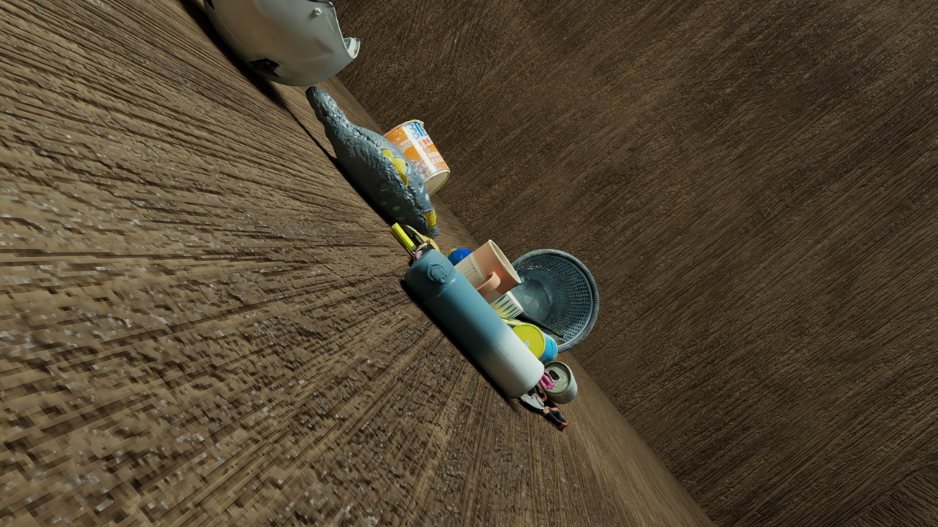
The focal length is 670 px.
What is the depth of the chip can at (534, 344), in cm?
131.3
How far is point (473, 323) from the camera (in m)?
0.82
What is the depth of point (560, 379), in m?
1.16
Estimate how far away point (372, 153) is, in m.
1.07
